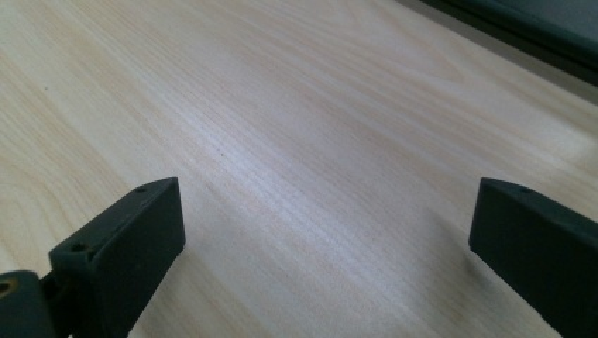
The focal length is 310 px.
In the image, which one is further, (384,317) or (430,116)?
(430,116)

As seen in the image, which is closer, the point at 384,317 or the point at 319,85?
the point at 384,317

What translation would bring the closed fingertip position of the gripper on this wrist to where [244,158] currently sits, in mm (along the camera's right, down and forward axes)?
(-29, -10, 4)

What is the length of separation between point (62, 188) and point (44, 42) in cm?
8.4

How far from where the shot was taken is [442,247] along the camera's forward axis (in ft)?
0.336

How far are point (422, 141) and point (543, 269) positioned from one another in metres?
0.066

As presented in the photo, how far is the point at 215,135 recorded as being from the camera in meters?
0.121

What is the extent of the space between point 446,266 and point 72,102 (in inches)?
6.21

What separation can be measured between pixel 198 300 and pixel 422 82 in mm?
126

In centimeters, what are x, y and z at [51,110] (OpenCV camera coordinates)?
(-10.2, -2.4, 12.5)

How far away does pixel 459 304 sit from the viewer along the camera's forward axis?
94mm

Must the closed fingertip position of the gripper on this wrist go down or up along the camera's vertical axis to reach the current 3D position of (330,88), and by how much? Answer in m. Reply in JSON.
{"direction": "up", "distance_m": 0.042}

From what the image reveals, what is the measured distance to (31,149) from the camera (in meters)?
0.116

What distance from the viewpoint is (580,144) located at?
124 millimetres

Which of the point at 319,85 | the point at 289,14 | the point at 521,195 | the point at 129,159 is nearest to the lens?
the point at 521,195

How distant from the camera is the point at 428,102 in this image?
0.437 ft

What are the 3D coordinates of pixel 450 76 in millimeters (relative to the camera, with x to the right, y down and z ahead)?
(70, -43, 141)

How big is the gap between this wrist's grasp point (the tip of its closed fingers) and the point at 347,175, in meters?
0.011

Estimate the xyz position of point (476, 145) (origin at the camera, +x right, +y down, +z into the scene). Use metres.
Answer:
(0.071, -0.009, 0.123)

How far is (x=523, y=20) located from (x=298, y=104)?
0.115m

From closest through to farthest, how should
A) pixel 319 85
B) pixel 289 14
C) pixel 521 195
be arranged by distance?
pixel 521 195
pixel 319 85
pixel 289 14

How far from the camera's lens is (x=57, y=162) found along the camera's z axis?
0.373 ft

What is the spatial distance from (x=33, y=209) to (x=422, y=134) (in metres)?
0.146

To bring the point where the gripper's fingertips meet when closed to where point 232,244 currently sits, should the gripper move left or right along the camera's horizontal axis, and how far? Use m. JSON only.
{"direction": "left", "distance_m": 0.031}

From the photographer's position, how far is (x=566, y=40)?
0.448 feet

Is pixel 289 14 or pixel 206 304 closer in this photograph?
pixel 206 304

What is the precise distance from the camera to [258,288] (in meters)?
0.095
